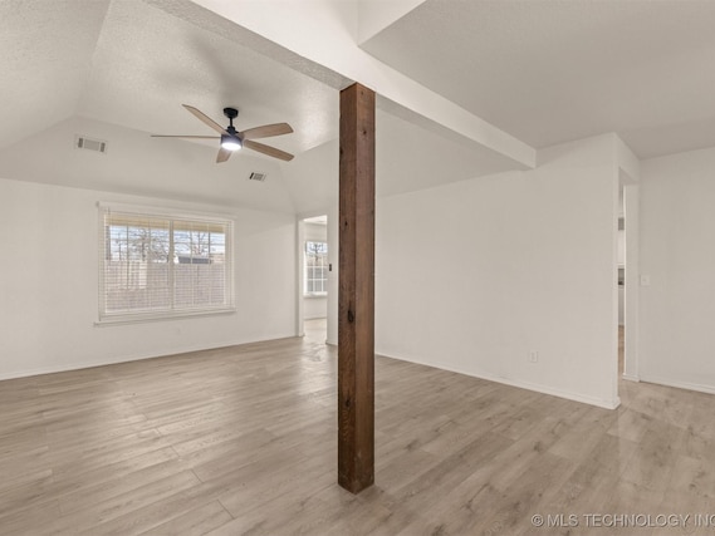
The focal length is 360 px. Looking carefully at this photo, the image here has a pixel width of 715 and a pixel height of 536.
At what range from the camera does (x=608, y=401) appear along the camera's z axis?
3382mm

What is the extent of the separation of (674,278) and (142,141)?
6.42m

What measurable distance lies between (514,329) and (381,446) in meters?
2.28

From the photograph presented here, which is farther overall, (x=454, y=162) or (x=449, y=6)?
(x=454, y=162)

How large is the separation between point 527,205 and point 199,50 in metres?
3.46

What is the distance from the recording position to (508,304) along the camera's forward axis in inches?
165

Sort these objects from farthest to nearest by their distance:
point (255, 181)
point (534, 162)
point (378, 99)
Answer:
point (255, 181) → point (534, 162) → point (378, 99)

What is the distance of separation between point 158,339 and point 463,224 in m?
4.78

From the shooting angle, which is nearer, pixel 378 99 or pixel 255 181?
pixel 378 99

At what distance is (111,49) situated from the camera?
100 inches

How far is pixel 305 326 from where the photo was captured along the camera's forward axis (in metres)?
8.48

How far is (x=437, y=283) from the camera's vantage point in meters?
4.93

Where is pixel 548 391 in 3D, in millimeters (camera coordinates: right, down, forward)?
(2020, 1301, 3803)

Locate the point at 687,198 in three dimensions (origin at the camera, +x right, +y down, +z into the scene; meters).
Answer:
(3.57, -0.75, 3.88)

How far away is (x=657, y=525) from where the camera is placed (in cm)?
182

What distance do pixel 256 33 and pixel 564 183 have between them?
331 cm

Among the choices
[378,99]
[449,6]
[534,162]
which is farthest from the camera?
[534,162]

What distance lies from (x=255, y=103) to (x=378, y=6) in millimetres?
1747

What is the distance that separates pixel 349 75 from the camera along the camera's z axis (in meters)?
2.10

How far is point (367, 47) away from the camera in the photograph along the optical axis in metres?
2.17

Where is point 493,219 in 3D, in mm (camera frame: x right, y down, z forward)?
(1641, -592, 4350)

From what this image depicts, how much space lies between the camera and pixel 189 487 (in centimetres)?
215
